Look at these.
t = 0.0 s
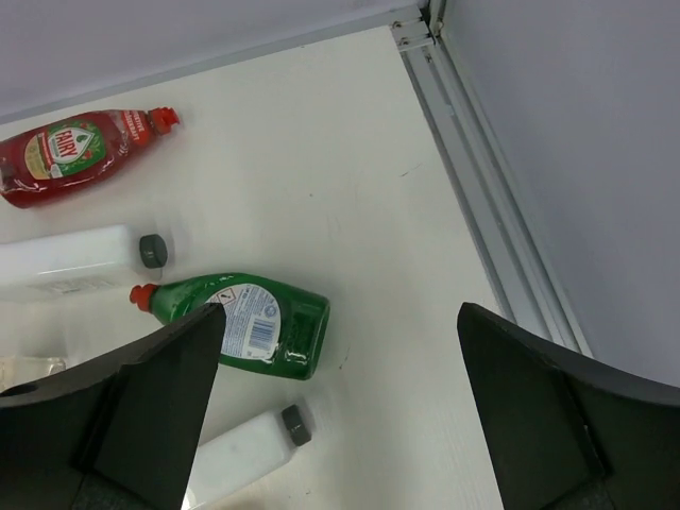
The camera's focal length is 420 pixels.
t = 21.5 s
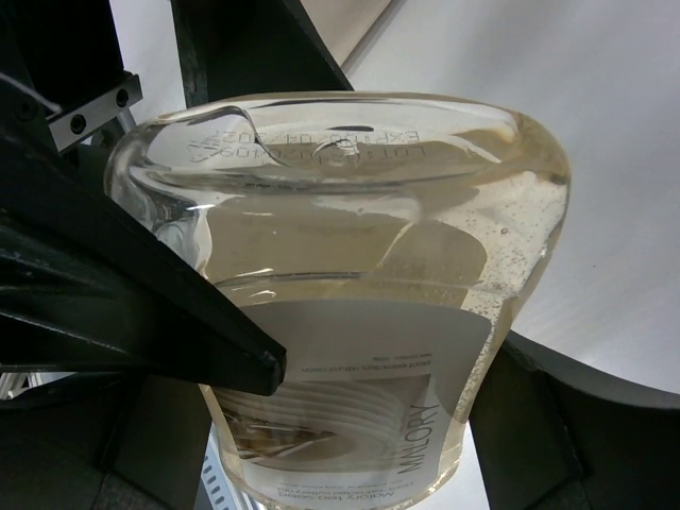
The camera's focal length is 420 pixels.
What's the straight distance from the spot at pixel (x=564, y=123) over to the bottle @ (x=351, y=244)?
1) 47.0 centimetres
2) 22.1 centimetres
2)
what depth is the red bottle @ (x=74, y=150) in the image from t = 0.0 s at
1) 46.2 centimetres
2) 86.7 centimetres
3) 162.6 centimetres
1)
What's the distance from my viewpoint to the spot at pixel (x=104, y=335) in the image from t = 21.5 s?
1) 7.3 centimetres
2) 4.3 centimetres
1)
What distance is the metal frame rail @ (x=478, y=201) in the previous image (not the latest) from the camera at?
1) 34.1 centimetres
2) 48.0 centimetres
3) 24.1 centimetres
2)
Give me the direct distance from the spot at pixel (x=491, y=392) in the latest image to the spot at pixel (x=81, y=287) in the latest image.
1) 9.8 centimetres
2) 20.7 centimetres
1)
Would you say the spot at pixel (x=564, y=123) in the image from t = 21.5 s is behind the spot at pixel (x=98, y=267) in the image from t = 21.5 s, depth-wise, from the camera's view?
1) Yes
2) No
1)
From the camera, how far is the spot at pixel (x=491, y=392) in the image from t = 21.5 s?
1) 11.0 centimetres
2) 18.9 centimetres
1)
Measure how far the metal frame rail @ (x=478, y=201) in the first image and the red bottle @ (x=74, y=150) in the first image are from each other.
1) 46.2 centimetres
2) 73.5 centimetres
1)
